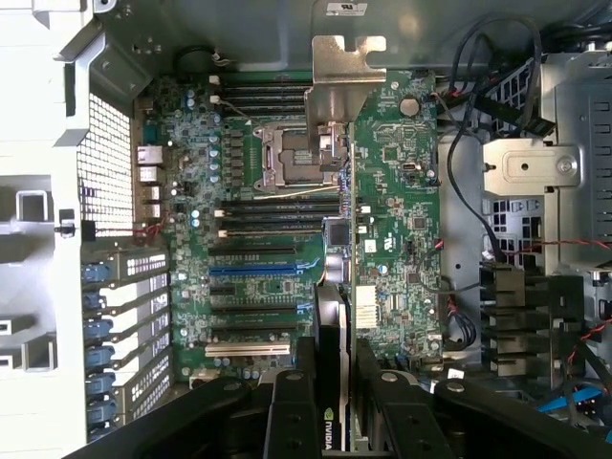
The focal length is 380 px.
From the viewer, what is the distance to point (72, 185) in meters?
0.242

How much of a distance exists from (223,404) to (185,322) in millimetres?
317

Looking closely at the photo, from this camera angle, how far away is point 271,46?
13.70 inches

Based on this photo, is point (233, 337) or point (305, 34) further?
point (233, 337)

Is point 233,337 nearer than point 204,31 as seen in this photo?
No

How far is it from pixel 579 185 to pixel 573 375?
0.522 feet

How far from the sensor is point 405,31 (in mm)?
323

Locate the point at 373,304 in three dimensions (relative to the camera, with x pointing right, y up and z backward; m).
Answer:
(0.069, -0.073, -0.391)

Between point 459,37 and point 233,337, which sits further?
point 233,337

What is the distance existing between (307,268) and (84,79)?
249 mm

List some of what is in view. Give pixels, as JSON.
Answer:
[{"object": "gpu", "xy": [338, 286]}]

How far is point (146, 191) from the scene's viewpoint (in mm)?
372

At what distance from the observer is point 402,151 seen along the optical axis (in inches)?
15.61

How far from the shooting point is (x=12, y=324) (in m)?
0.381

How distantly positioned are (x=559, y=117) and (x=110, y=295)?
0.395 metres

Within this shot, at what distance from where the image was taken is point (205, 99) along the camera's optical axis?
1.279ft

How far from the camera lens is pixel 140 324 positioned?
321 millimetres

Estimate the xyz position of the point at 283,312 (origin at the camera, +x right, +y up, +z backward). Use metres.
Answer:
(-0.024, -0.082, -0.392)
